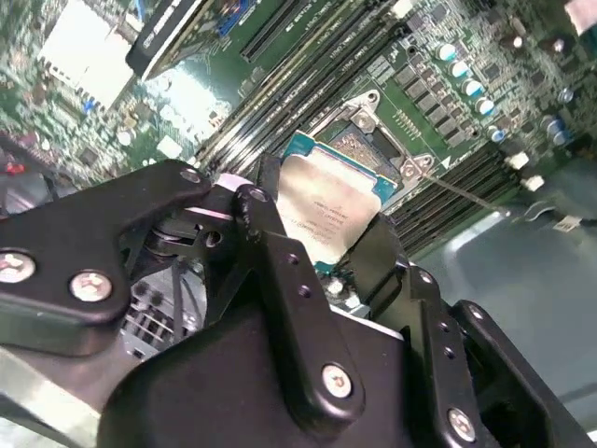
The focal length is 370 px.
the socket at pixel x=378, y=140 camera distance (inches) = 9.2
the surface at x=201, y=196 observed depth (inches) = 4.0
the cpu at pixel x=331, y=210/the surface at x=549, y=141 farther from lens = surface at x=549, y=141
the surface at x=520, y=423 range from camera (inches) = 3.4
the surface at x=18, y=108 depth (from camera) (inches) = 9.2
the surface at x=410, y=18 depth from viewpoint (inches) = 7.2
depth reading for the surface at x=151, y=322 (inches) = 12.6
